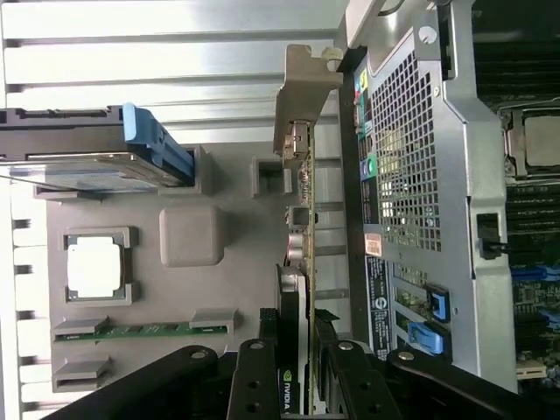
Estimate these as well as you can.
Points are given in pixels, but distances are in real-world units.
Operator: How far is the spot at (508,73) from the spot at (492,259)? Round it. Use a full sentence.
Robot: Going straight from the spot at (508,73) to the spot at (492,259) covers 24 cm.
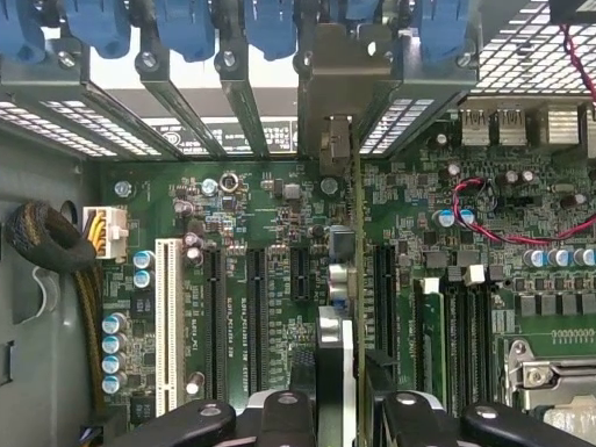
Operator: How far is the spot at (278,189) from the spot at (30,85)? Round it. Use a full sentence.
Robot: Going straight from the spot at (278,189) to the spot at (30,85) covers 12 cm.
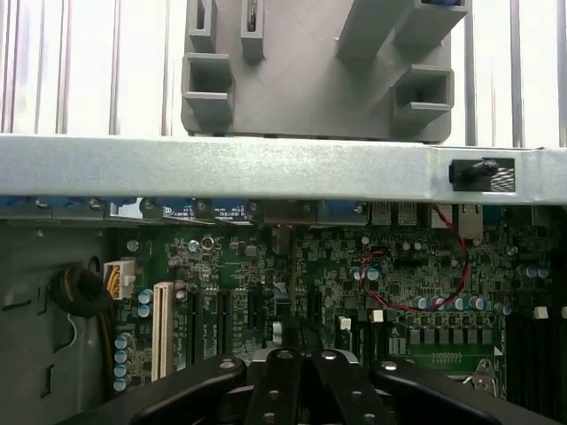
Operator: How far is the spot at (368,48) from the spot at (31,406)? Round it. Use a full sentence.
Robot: Going straight from the spot at (368,48) to the spot at (31,406) covers 30 cm.
